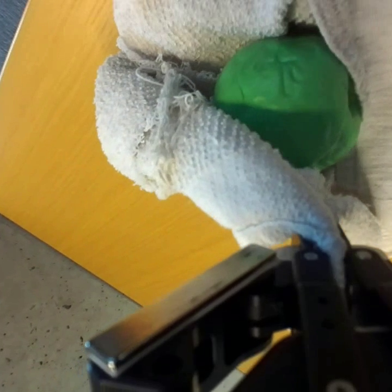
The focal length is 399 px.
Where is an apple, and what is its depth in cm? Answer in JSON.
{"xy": [289, 100], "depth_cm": 18.8}
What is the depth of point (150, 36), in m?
0.23
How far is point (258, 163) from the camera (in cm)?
16.6
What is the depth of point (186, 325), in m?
0.10
